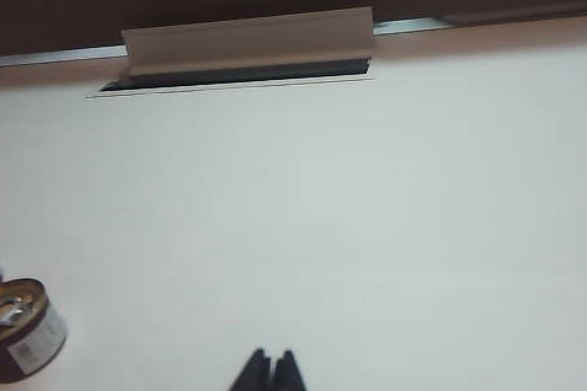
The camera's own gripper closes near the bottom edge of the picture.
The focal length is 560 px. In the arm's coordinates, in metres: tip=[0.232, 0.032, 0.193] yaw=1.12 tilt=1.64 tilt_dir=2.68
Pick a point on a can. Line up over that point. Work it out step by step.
Can: pixel (9, 328)
Going straight down, the gripper lands: below the image
Offset right in the image ~ -0.206 m
Offset up in the image ~ 0.175 m
Image right, in the arm's axes = (cos(yaw), sin(yaw)) = (cos(1.12), sin(1.12)) = (0.436, 0.900)
Image up, in the arm's axes = (-sin(yaw), cos(yaw)) = (-0.900, 0.436)
Move = offset right * image right + offset up * image up = -0.206 * (0.436, 0.900) + 0.175 * (-0.900, 0.436) = (-0.247, -0.109) m
Target = tip + move = (0.232, 0.032) + (-0.247, -0.109) = (-0.015, -0.077) m
Length of the move = sqrt((-0.247)**2 + (-0.109)**2) = 0.270 m
Lined up already (within 0.02 m)? 0.270 >= 0.02, so no
